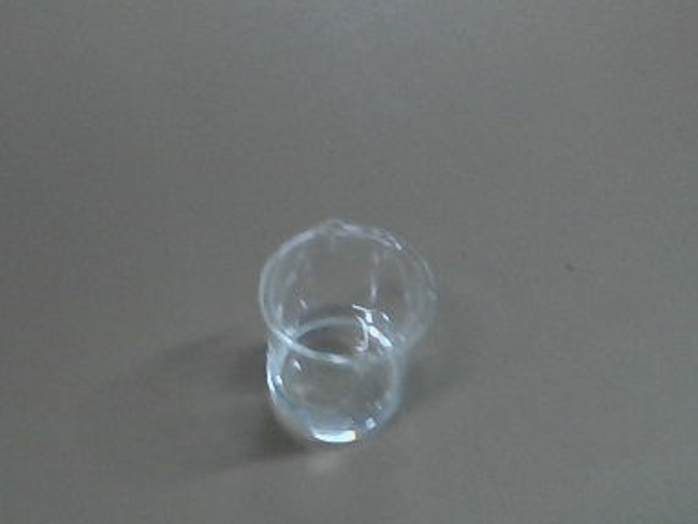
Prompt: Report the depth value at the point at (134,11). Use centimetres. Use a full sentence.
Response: The point at (134,11) appears at a camera distance of 39.8 cm.

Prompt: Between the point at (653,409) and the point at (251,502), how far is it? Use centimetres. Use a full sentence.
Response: The 3D distance between the point at (251,502) and the point at (653,409) comes to 13.8 cm.

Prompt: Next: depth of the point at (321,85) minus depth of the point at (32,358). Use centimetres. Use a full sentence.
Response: The extra depth of the point at (321,85) over the point at (32,358) is 9.2 cm.

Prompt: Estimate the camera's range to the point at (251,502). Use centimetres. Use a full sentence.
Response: The image puts the point at (251,502) at a depth of 26.0 cm.

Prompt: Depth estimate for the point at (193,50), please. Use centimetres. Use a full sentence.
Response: The range from the camera to the point at (193,50) is 38.5 cm.

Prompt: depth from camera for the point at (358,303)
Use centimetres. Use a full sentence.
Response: Measured from the camera, the point at (358,303) is 30.9 cm away.

